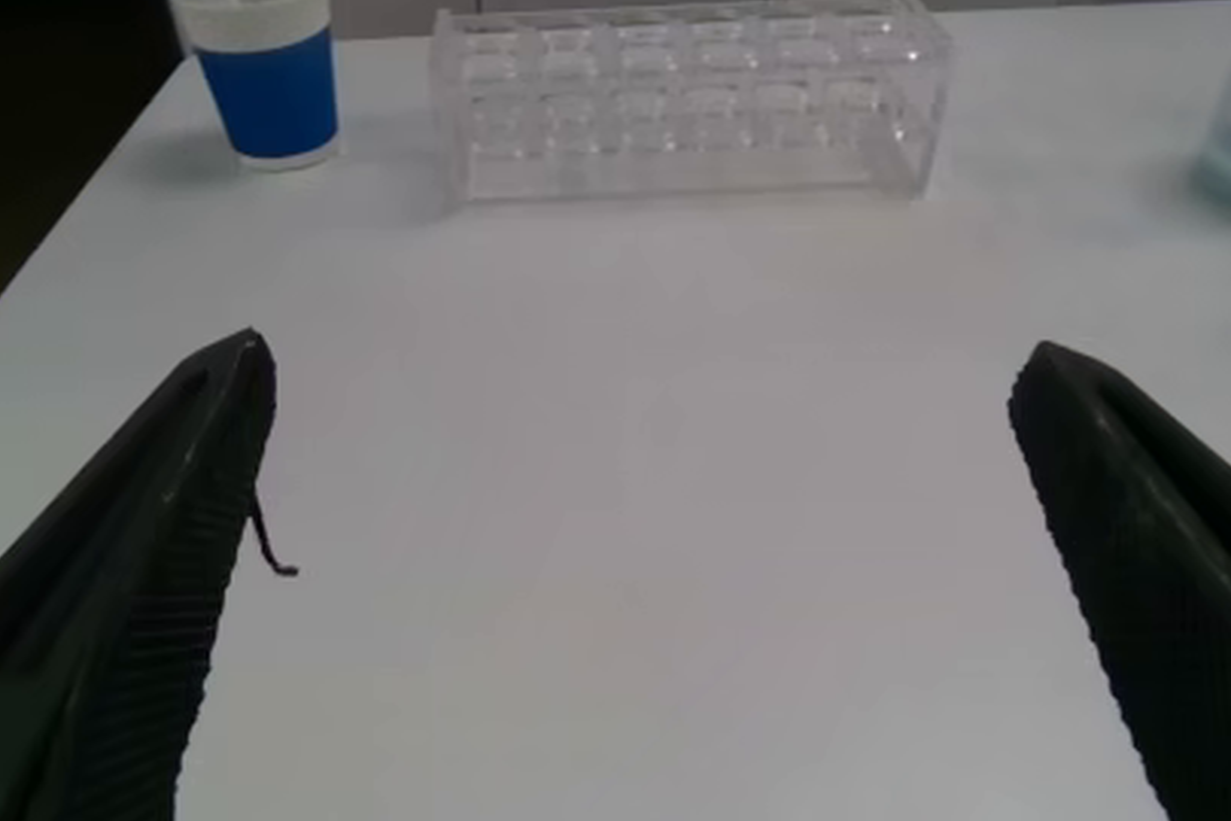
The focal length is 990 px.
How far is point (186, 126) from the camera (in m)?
0.586
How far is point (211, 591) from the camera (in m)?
0.098
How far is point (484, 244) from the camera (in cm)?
46.5
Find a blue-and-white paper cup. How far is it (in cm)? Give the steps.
Location: (253, 22)
Opposite edges: (201, 69), (331, 59)
Span in the image = √((331 - 201)² + (69 - 59)²) = 130 px
Real span ≈ 6.5 cm
Distance from the camera = focal length × real span / span in the image = 990 × 6.5 / 130 = 49.5 cm
